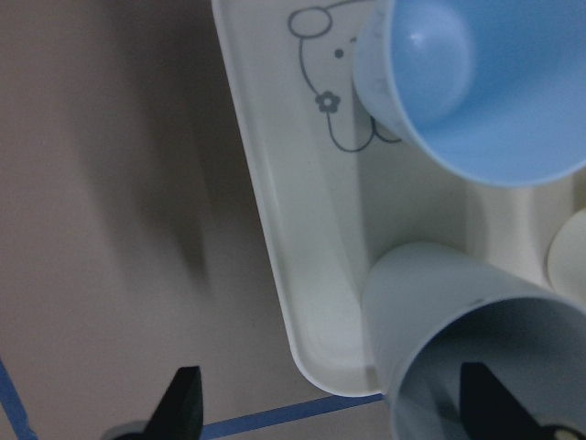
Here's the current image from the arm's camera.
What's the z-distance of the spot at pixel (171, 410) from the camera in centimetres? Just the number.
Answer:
11.7
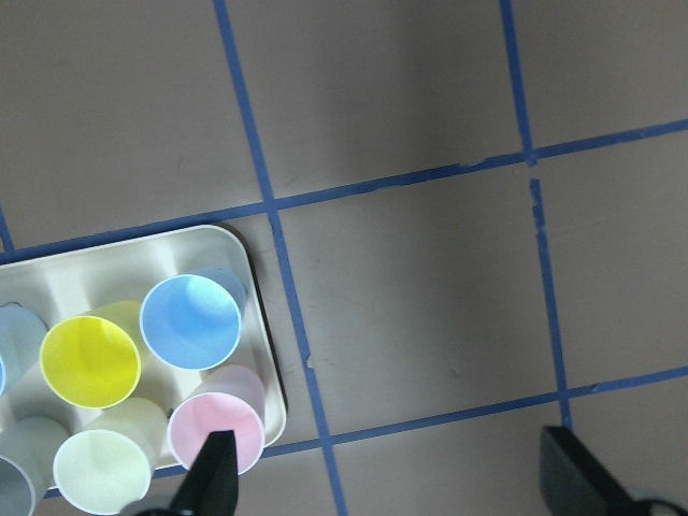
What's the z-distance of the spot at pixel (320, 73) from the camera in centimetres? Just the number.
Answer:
42.9
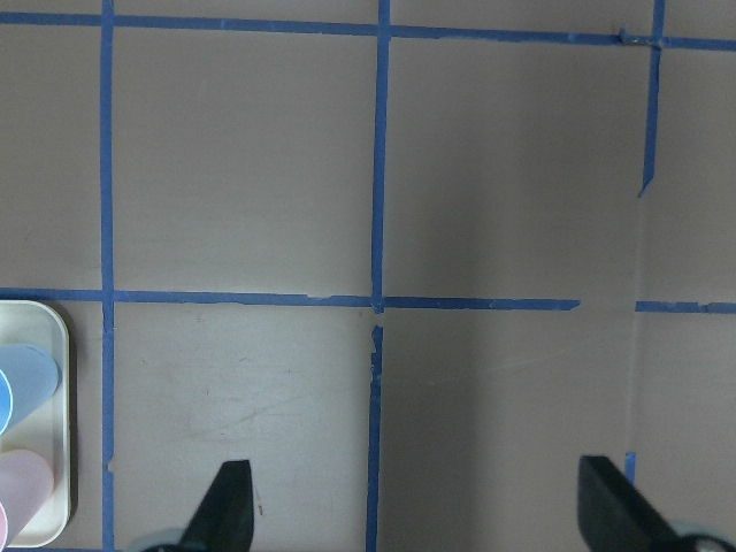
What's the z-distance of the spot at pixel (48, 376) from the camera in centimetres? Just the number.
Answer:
44.8
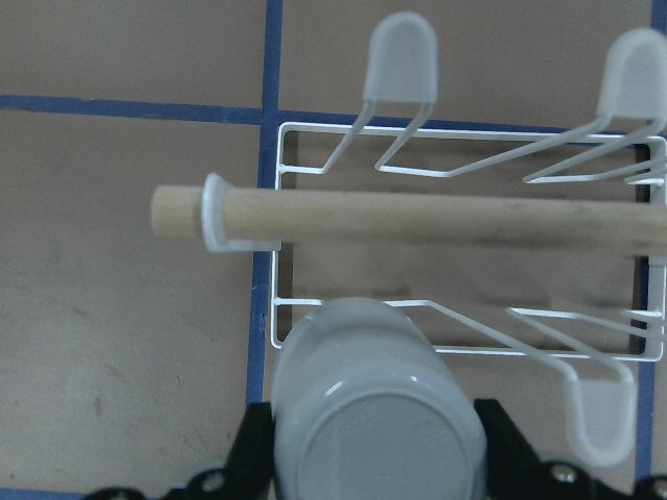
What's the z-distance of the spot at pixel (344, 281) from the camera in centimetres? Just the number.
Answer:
29.1
